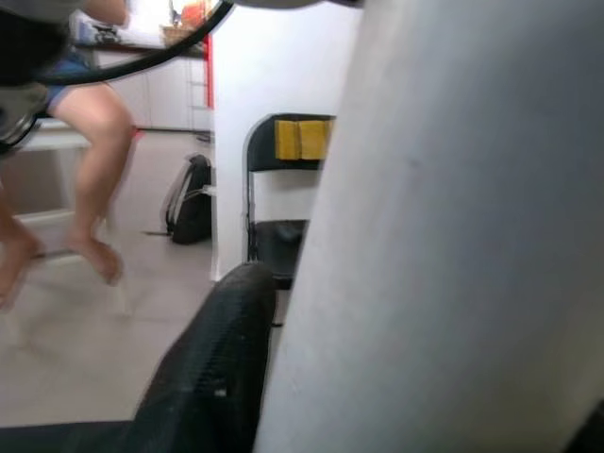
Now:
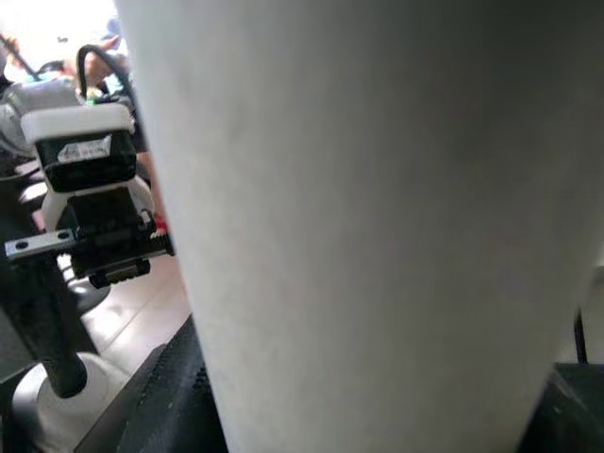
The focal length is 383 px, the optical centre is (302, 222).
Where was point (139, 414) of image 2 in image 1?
on the gripper
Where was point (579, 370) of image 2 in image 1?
on the gripper
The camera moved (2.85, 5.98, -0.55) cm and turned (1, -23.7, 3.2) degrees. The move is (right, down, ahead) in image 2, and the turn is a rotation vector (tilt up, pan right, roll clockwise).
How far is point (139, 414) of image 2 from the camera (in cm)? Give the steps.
Same point in image 1: it moves with the camera, so can't triangulate
Estimated depth ≈ 6.2 cm
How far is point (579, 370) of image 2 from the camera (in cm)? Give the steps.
Same point in image 1: it moves with the camera, so can't triangulate
Estimated depth ≈ 6.9 cm
